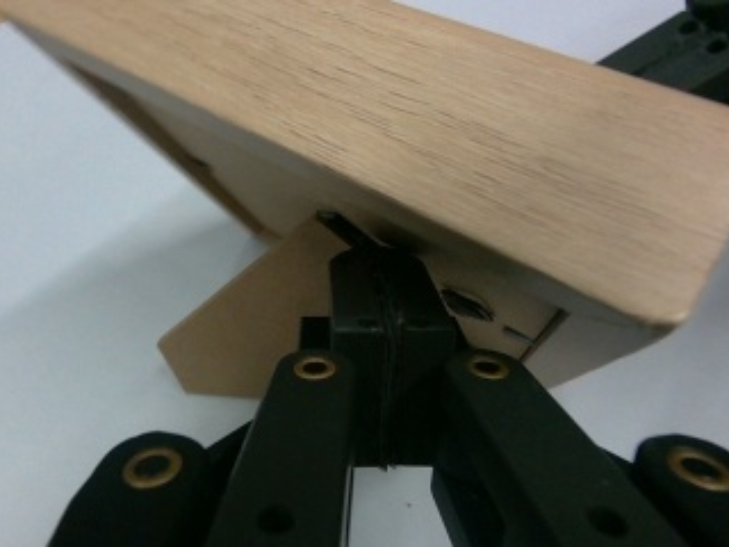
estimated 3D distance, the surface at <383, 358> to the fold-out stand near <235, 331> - 7.8 cm
